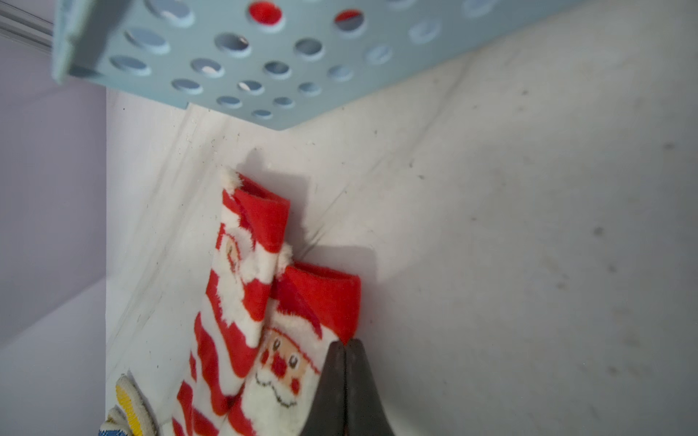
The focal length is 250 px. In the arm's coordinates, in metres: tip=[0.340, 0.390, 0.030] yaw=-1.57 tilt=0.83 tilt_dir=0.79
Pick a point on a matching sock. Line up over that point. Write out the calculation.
Matching sock: at (277, 306)
Where the gripper would land: (362, 343)
Offset right in the picture: about -0.041 m
Offset up in the picture: about 0.010 m
Picture right, in the arm's axes = (cos(yaw), sin(yaw)) = (cos(-1.57), sin(-1.57)) = (0.001, -1.000)
Picture up, in the arm's axes = (-sin(yaw), cos(yaw)) = (1.000, 0.001)
Move = offset right * picture right + offset up * picture up = -0.041 * (0.001, -1.000) + 0.010 * (1.000, 0.001) = (0.010, 0.041) m
Goal = tip + move = (0.340, 0.390) + (0.010, 0.041) = (0.350, 0.431) m
Distance to move = sqrt(0.010^2 + 0.041^2) = 0.042 m
Lined up before moving (within 0.02 m)? 0.042 >= 0.02, so no
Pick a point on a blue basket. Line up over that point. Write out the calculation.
Blue basket: at (267, 62)
Where the gripper would land: (362, 343)
Offset right in the picture: about -0.010 m
Offset up in the picture: about 0.098 m
Picture right, in the arm's axes = (cos(yaw), sin(yaw)) = (cos(-1.57), sin(-1.57)) = (0.001, -1.000)
Picture up, in the arm's axes = (-sin(yaw), cos(yaw)) = (1.000, 0.001)
Move = offset right * picture right + offset up * picture up = -0.010 * (0.001, -1.000) + 0.098 * (1.000, 0.001) = (0.098, 0.010) m
Goal = tip + move = (0.340, 0.390) + (0.098, 0.010) = (0.438, 0.400) m
Distance to move = sqrt(0.098^2 + 0.010^2) = 0.099 m
Lined up before moving (within 0.02 m)? 0.099 >= 0.02, so no
